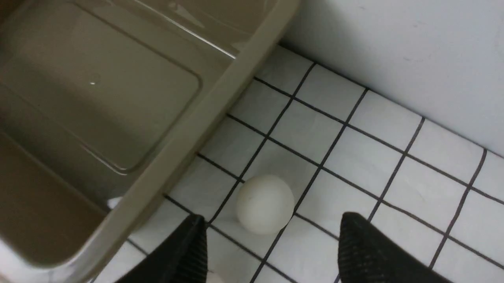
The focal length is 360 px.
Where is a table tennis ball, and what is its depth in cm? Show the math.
Location: (265, 203)
Edge pixels: (265, 175), (265, 234)
Span in pixels = 234 - 175 = 59 px
True span ≈ 4.2 cm
Distance from the camera = focal length * true span / span in pixels = 360 * 4.2 / 59 = 25.6 cm
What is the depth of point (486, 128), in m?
0.253
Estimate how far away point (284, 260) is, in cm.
25.9
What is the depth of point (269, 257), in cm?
26.0
